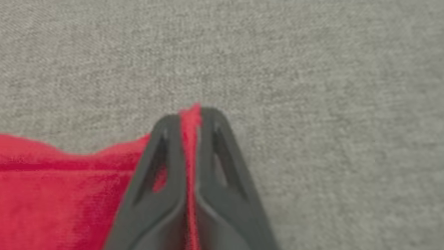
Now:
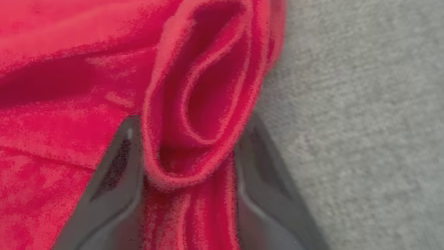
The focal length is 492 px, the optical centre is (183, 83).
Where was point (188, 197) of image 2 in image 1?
moved
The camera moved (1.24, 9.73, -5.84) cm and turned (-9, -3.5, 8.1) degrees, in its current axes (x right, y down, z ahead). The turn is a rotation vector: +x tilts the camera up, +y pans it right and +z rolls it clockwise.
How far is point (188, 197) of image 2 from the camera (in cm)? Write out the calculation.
Match in image 1: it moved, so can't triangulate
Depth by eye ≈ 8.8 cm
